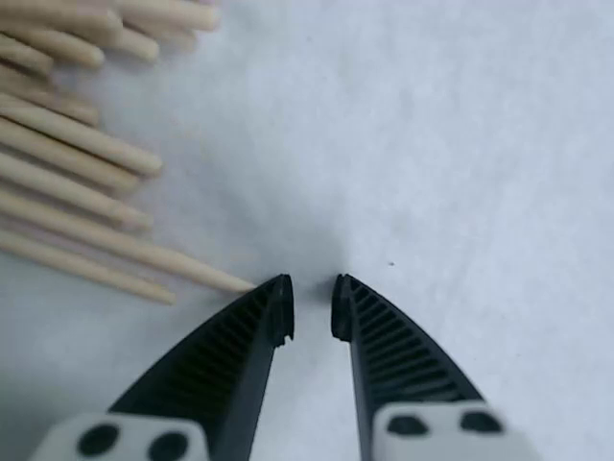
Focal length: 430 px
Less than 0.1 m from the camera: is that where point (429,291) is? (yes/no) no
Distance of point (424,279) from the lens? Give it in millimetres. 156 mm
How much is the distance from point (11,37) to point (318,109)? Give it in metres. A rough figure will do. 0.08 m
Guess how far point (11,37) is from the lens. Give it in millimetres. 112 mm
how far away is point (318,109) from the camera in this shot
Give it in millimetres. 134 mm
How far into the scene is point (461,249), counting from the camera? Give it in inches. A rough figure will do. 6 in
